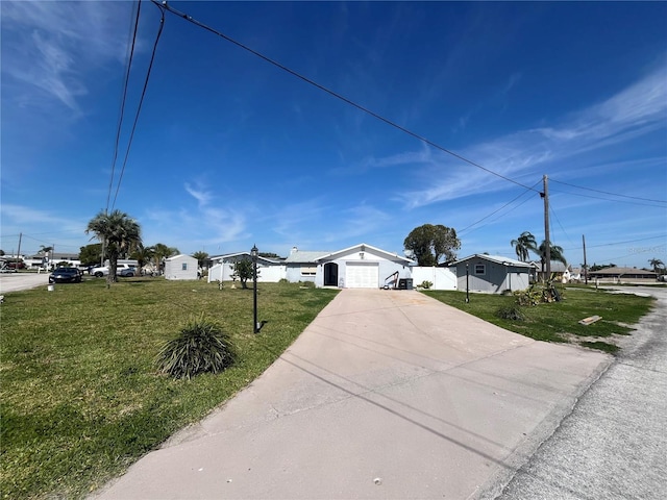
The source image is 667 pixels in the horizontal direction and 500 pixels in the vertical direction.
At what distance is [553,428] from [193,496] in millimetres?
3725

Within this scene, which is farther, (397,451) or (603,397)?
(603,397)

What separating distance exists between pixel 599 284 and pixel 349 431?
54.6 metres

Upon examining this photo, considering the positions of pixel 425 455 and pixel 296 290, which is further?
pixel 296 290

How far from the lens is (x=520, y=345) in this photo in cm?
755

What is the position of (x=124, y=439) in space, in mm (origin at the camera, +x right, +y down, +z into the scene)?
(-2166, 1961, 3266)

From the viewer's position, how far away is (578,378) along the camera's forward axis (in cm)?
524

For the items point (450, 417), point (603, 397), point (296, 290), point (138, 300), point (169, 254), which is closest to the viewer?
point (450, 417)

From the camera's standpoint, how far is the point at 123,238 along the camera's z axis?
88.2ft

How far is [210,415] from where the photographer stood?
383 centimetres

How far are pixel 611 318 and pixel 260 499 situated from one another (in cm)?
1456

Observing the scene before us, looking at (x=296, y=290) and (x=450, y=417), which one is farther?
(x=296, y=290)

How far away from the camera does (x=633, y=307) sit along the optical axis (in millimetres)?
15531

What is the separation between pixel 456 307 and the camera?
14.0 metres

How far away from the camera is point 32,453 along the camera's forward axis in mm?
2984

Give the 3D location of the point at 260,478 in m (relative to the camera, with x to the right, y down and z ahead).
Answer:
(-0.62, 1.92, 2.64)

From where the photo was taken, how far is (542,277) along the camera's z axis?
117 feet

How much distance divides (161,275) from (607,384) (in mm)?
54314

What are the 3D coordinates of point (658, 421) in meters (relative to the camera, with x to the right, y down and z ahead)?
(3.83, 2.02, 3.72)

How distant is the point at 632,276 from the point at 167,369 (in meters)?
104

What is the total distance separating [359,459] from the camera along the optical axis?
2895mm

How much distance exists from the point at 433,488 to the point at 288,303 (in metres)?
12.3

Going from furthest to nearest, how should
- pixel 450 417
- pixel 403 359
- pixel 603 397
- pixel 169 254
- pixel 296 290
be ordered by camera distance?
pixel 169 254 → pixel 296 290 → pixel 403 359 → pixel 603 397 → pixel 450 417
